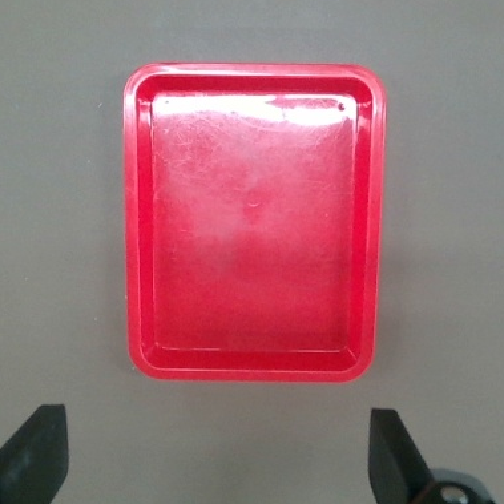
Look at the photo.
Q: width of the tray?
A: about 10.5 inches
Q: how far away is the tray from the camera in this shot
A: about 22.1 inches
